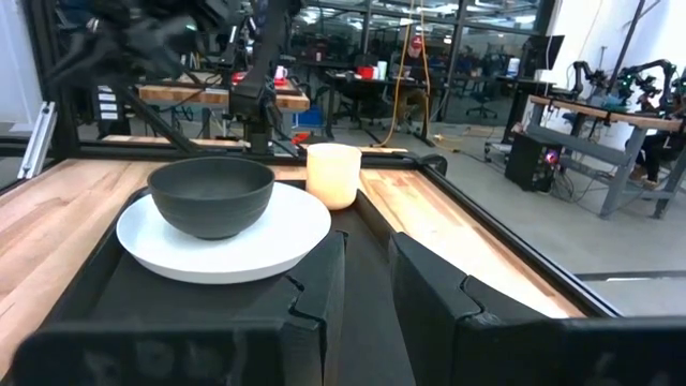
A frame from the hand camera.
(1) From this photo, how wide is the small dark bowl? (Unit: centimetres) No need to be exact. Number only.
Solution: 13
(2) Which one is less deep in the scene, the plate or the tray?
Solution: tray
(3) distance camera the small dark bowl
(Unit: centimetres) No need to be exact. Number only.
Solution: 38
